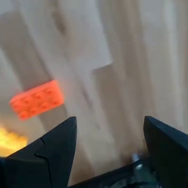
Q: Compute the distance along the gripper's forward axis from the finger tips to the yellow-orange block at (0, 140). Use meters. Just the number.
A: 0.106
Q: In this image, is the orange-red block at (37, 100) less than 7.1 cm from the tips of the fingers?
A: No.
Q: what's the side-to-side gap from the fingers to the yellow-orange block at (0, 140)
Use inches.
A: left 5.8
